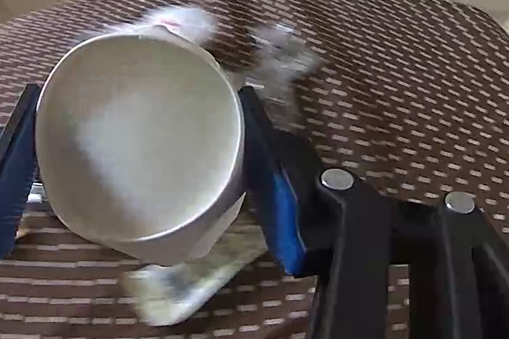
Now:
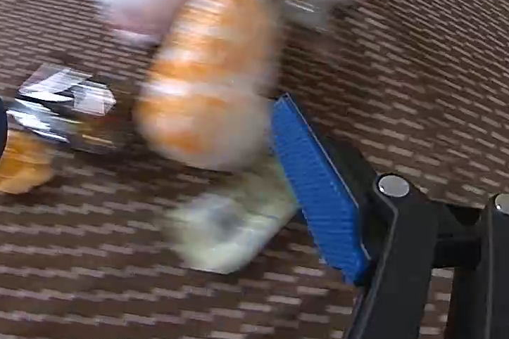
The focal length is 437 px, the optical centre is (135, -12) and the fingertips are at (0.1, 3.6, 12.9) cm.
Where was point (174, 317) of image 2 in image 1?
out of view
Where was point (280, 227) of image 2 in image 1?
[227, 288]
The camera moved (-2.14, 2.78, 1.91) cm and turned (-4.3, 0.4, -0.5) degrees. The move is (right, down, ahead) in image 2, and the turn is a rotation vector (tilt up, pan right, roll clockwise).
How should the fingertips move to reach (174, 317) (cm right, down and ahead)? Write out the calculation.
In image 1: out of view, so can't triangulate
Estimated depth: about 13.6 cm
Right of the camera: about 1.5 cm
Down from the camera: about 13.1 cm
From the fingertips = (right, down, depth) - fingertips = (1.5, 13.1, 13.6) - (0.1, 3.6, 12.9) = (1.4, 9.5, 0.7) cm
Between the fingers? no
